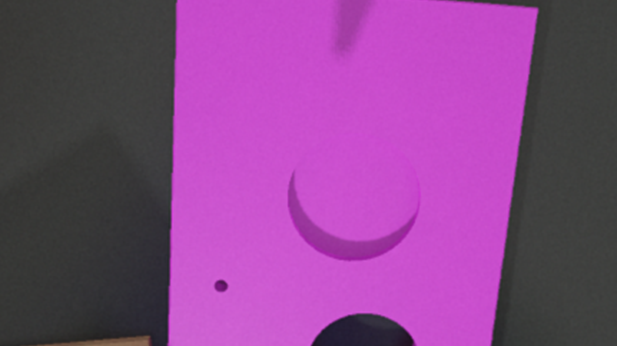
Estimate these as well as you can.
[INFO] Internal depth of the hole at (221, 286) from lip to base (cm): 0.6
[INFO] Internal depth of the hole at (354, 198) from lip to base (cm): 0.4
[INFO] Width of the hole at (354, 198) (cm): 4.2
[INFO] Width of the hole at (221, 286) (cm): 0.5
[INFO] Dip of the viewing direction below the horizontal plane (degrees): 76
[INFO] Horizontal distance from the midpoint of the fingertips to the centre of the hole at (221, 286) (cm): 4.8
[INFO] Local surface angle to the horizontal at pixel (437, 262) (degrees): 0
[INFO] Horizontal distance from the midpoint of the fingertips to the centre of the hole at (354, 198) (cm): 3.5
